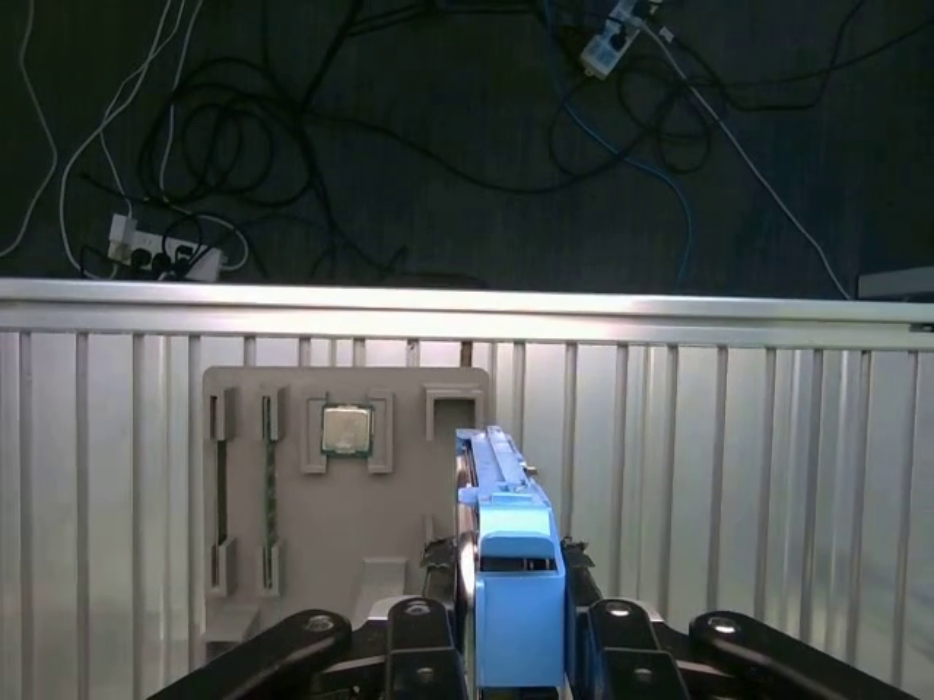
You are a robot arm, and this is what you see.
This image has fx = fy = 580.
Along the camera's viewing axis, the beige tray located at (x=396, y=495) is 42 centimeters out.
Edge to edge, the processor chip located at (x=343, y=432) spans 4 centimeters.
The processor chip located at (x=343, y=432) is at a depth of 41 centimeters.
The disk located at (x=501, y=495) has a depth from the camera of 15 centimeters.
